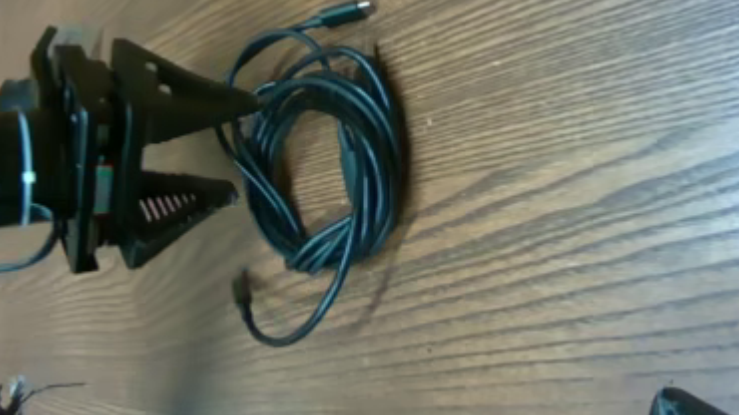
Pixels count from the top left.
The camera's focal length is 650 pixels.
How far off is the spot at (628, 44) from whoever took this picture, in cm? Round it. 25 centimeters
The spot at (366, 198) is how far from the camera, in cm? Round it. 32 centimeters
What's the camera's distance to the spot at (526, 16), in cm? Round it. 27 centimeters
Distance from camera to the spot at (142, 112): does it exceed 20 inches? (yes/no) no
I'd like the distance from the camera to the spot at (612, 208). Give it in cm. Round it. 25 centimeters
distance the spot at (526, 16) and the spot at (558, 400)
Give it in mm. 158 millimeters
